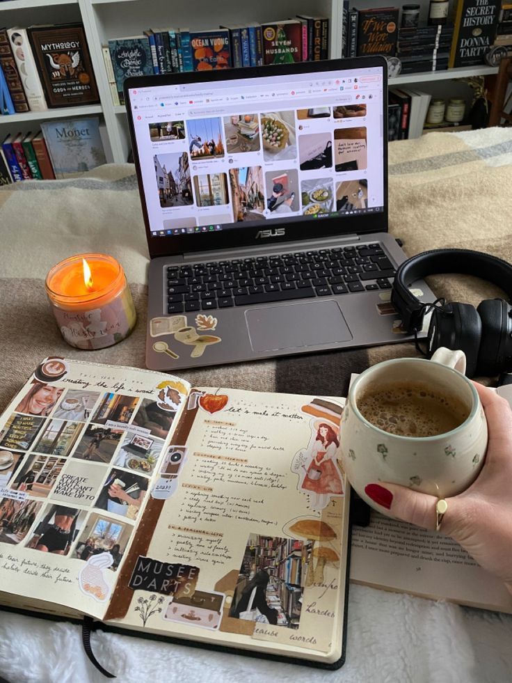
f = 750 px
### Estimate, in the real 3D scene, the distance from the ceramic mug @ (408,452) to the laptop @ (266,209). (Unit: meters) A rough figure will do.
Around 0.41 m

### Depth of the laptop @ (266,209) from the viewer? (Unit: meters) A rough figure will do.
Around 0.85 m

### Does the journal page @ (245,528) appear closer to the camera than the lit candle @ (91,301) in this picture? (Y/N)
Y

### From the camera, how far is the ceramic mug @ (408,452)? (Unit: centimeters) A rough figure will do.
Around 52 cm

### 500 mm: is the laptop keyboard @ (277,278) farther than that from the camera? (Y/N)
Y

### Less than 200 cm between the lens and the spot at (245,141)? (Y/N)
Y

